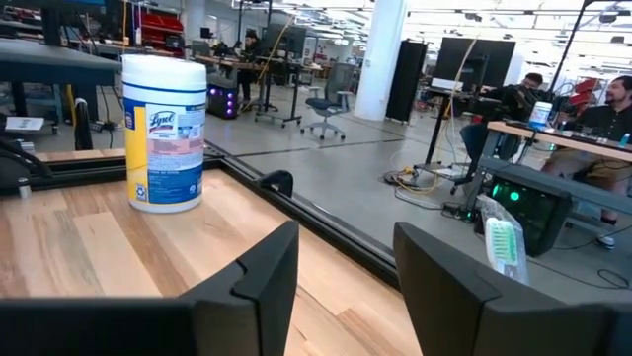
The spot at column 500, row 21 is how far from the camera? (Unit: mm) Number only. 4866
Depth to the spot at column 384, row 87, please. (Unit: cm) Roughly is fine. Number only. 619
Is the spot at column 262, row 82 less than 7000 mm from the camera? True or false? True.
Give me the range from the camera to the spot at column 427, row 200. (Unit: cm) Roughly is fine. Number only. 310
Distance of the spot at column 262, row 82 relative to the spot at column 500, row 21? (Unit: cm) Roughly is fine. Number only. 379
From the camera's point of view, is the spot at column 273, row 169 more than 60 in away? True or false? True.
